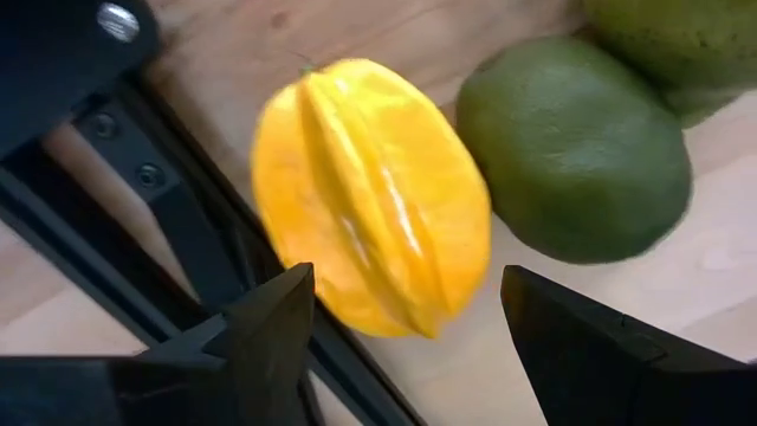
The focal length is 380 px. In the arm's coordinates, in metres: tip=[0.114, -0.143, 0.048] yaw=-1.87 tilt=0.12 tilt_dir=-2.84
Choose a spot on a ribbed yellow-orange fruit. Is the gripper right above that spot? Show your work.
Ribbed yellow-orange fruit: pixel (373, 194)
Spot straight below the gripper: (407, 246)
Gap right in the image: about -0.011 m
Gap up in the image: about 0.018 m
Image right, in the arm's axes = (cos(yaw), sin(yaw)) = (cos(-1.87), sin(-1.87)) = (-0.295, -0.956)
Image up, in the arm's axes = (-sin(yaw), cos(yaw)) = (0.956, -0.295)
Move = gap right * image right + gap up * image up = -0.011 * (-0.295, -0.956) + 0.018 * (0.956, -0.295) = (0.020, 0.005) m
New position = tip + move = (0.114, -0.143) + (0.020, 0.005) = (0.134, -0.138) m
Length of the move = sqrt(0.020^2 + 0.005^2) = 0.021 m
Lined up (within 0.02 m)? 0.021 >= 0.02, so no
